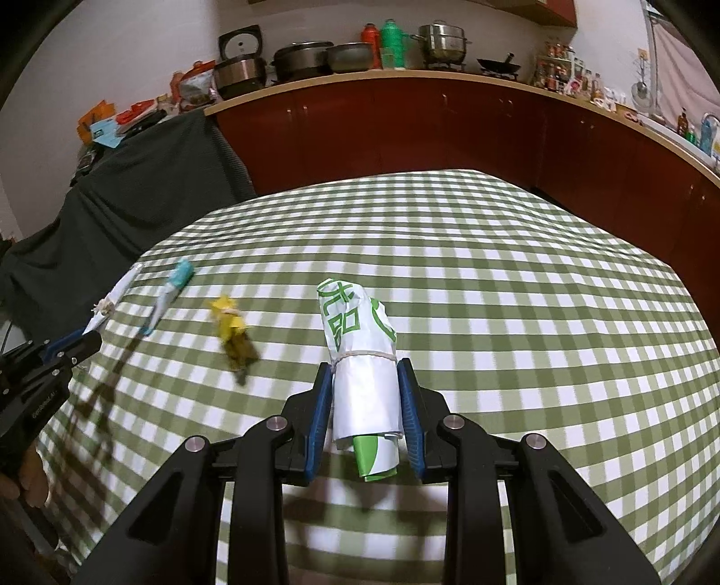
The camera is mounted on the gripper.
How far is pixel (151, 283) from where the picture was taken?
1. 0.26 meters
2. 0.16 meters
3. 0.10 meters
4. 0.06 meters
1
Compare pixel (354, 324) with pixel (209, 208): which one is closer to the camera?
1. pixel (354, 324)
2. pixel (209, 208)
1
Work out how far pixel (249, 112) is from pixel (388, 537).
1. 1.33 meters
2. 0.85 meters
1
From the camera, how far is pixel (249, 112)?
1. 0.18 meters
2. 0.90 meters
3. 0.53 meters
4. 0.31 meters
2
